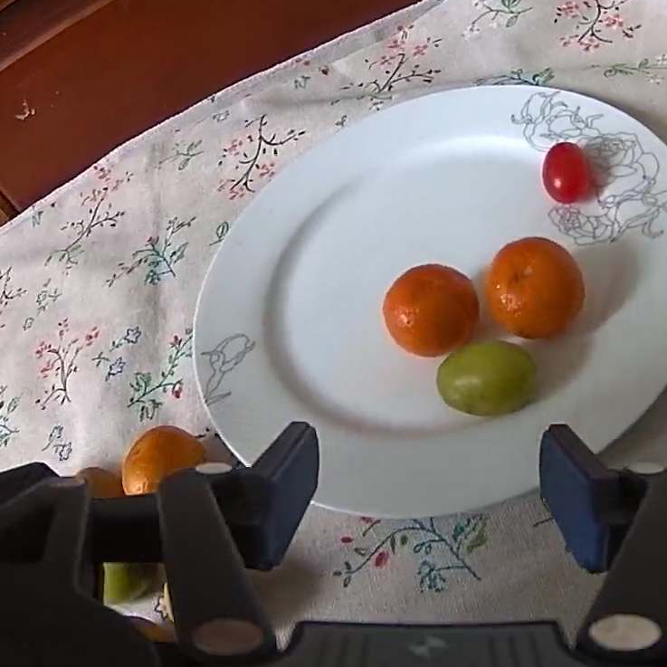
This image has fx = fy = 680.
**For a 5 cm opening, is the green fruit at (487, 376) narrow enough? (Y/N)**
Y.

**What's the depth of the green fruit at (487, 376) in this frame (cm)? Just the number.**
20.5

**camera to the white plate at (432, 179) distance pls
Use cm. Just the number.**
30.0

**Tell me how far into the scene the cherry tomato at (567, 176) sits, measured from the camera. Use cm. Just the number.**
25.6

